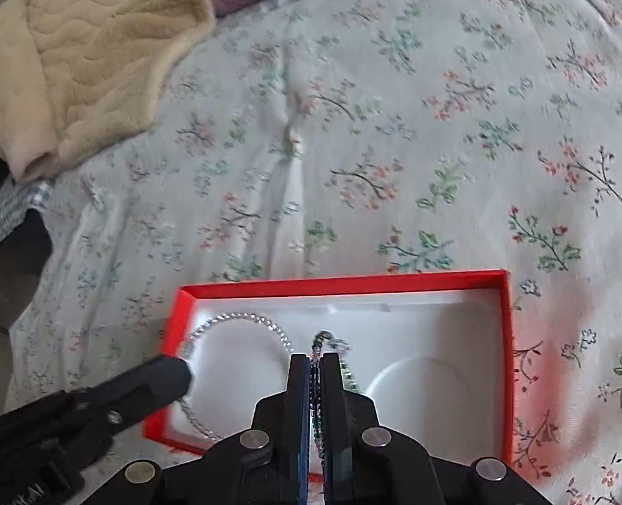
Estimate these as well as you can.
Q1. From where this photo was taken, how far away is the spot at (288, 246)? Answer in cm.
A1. 26.4

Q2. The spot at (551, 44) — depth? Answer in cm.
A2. 23.1

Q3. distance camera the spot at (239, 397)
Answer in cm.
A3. 18.6

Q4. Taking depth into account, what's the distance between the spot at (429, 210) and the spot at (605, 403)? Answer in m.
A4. 0.162

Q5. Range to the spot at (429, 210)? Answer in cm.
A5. 23.3

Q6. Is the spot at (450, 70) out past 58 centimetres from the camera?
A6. no

